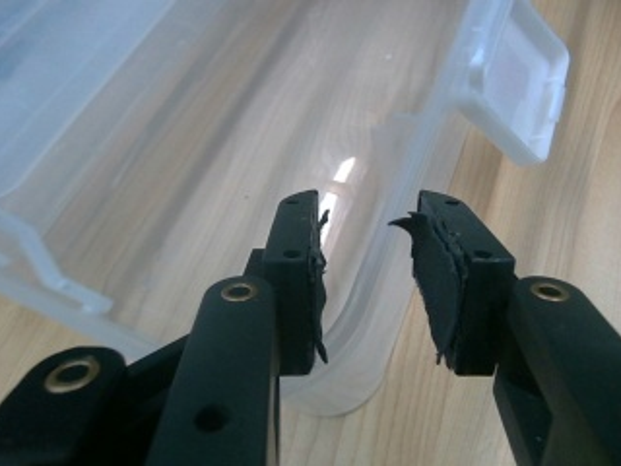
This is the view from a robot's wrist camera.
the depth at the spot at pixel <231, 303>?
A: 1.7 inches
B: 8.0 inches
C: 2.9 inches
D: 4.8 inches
C

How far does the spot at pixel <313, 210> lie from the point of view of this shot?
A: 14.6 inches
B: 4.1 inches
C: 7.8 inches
B

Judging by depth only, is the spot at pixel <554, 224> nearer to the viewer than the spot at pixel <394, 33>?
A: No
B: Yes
B

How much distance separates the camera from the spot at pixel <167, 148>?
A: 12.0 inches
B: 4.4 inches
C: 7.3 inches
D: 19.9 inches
A

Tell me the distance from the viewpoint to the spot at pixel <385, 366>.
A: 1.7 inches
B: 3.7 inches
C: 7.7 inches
C

